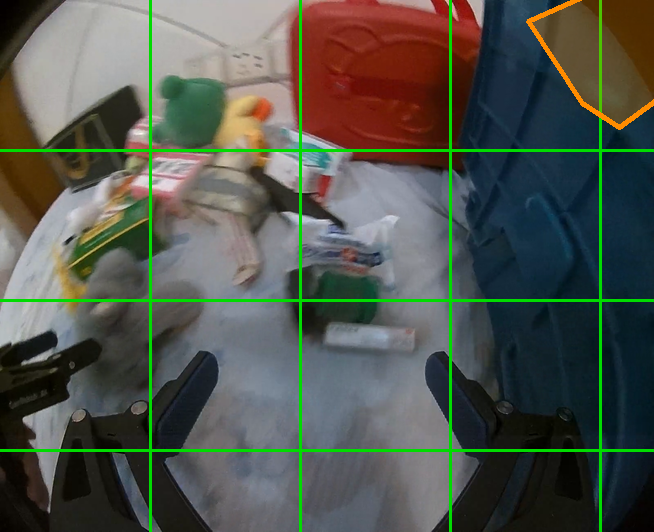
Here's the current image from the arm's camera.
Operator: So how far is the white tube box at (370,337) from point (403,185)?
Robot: Somewhere around 19.3 cm.
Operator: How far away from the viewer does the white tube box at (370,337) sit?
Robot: The white tube box at (370,337) sits about 18.0 cm away.
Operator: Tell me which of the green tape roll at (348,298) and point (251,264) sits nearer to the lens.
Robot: That would be the green tape roll at (348,298).
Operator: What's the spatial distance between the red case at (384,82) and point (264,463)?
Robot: The distance is about 36.4 cm.
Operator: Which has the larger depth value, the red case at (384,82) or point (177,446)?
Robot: The red case at (384,82) is deeper.
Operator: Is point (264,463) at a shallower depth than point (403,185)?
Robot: Yes
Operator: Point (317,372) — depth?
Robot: I'd estimate 18.7 cm.
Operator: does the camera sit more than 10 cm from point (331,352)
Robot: Yes
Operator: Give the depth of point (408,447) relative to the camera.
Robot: About 15.2 cm.
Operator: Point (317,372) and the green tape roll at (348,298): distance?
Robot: I get 6.3 cm.
